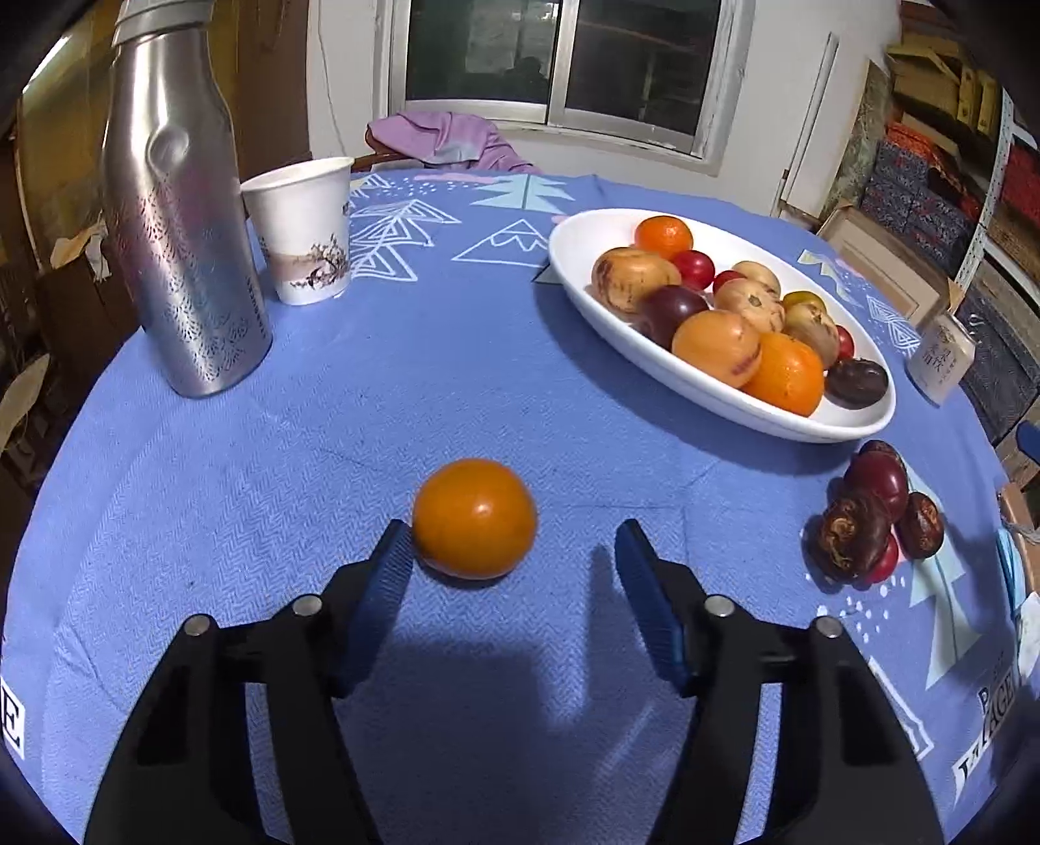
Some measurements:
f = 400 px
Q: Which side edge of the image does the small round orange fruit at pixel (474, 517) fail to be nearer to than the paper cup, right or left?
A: Left
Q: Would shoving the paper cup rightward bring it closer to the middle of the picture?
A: Yes
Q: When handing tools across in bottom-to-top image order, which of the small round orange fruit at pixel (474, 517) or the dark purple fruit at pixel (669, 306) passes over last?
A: The dark purple fruit
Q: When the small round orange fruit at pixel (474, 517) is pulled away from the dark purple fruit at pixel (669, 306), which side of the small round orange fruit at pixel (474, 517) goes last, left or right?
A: Right
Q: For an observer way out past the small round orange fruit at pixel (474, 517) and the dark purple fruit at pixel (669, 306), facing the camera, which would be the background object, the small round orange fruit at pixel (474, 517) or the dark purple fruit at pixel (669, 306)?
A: The small round orange fruit
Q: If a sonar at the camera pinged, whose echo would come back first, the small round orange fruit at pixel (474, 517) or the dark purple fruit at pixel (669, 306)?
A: The small round orange fruit
